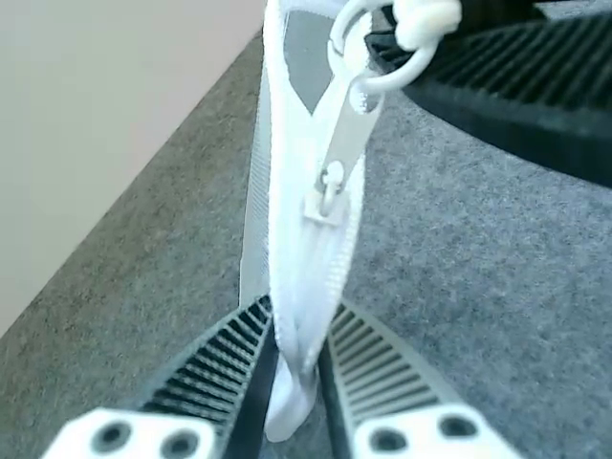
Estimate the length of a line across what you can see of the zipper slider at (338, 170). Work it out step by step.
Physical size ≈ 3.4 cm
Edge pixels: (319, 222), (367, 96)
Size in pixels = sqrt((367 - 319)^2 + (222 - 96)^2) = 135 px
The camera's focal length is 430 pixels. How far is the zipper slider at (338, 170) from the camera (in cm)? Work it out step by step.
Depth = focal length * physical size / size in pixels = 430 * 3.4 / 135 = 10.8 cm
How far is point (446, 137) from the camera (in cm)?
31.3
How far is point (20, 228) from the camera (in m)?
0.40
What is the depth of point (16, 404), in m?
0.36
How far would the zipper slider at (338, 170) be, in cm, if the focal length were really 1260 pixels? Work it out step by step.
Depth = focal length * physical size / size in pixels = 1260 * 3.4 / 135 = 31.7 cm
